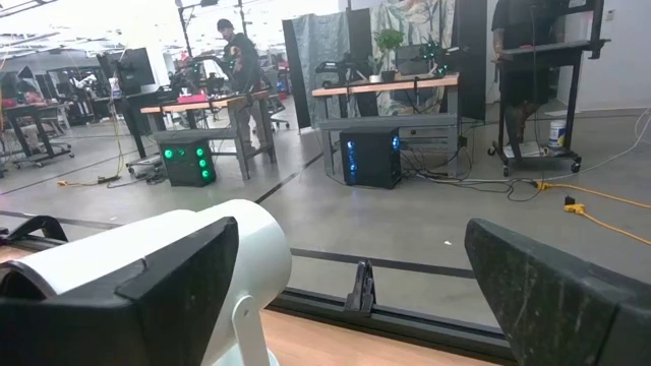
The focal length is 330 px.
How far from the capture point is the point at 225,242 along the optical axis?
0.091m

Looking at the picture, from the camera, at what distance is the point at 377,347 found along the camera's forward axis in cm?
29.4

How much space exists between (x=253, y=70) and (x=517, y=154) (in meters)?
2.564

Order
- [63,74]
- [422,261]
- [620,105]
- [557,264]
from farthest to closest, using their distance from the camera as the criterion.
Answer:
[63,74] → [620,105] → [422,261] → [557,264]

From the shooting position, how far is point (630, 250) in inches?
66.14

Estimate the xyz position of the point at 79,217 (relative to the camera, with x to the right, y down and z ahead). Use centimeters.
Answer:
(-215.0, 28.9, 283.1)

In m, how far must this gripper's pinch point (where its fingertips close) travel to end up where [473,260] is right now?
0.037

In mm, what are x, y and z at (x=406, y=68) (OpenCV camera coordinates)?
(614, -897, 2557)

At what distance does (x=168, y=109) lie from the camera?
3200 mm

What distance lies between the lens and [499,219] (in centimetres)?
211.4

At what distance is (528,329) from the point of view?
0.267 feet

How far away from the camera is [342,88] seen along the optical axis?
2.662 meters

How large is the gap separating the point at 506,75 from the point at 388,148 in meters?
1.100

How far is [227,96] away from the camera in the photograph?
3.168 m

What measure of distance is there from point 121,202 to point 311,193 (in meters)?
1.794

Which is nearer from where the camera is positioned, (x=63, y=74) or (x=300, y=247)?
(x=300, y=247)

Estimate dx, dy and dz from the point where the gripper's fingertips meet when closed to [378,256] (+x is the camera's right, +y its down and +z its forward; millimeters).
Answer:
(282, 396, 1765)

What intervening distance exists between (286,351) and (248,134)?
11.102 ft

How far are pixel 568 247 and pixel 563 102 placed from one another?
124.56 inches

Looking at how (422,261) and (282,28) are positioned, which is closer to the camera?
(422,261)

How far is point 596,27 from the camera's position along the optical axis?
2.282 metres

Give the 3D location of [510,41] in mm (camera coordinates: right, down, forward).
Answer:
(1427, -1115, 2549)

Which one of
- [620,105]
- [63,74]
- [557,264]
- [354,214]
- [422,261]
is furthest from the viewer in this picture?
[63,74]

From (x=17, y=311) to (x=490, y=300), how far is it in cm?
10.3

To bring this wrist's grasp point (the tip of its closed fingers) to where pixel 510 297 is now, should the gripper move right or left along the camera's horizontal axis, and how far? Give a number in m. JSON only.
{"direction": "right", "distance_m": 0.038}

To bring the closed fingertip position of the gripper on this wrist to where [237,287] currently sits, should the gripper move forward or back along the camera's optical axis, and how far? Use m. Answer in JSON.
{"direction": "forward", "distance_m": 0.088}

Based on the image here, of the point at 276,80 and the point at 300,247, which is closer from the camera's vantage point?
the point at 300,247
